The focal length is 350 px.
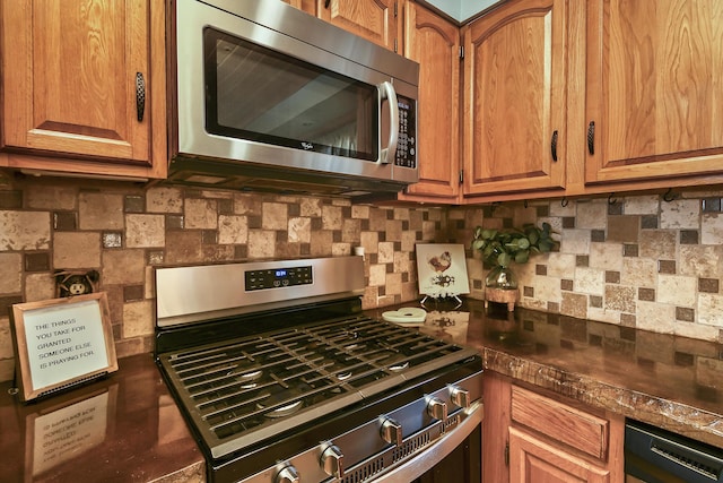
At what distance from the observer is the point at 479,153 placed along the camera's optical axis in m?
1.45

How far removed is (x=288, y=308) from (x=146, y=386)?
524mm

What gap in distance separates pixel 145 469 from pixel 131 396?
0.33 metres

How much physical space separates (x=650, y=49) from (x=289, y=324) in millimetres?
1452

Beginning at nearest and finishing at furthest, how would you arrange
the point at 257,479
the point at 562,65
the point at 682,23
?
the point at 257,479
the point at 682,23
the point at 562,65

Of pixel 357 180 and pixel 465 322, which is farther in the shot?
pixel 465 322

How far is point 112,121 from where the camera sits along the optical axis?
2.48 ft

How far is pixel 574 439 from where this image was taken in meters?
0.90

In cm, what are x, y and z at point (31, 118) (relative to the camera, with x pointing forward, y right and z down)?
(67, -64, -24)

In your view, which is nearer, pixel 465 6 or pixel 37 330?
pixel 37 330

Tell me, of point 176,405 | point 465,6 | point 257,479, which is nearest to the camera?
point 257,479

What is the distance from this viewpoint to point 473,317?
1499 mm

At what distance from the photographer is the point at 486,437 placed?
1084 millimetres

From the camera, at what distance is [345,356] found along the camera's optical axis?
3.28ft

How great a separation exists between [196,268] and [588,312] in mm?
1537

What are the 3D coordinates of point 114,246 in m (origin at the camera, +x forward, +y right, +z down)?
(1.01, -0.72, 0.01)

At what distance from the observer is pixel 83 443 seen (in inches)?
24.2

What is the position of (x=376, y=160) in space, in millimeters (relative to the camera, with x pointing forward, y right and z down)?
(1080, 48, -255)

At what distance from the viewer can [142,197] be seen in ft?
3.44

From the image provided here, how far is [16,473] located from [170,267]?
2.00 ft

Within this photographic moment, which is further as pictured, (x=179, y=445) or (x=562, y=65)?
(x=562, y=65)

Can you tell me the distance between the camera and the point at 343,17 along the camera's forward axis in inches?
43.0

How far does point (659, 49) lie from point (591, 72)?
0.17 m
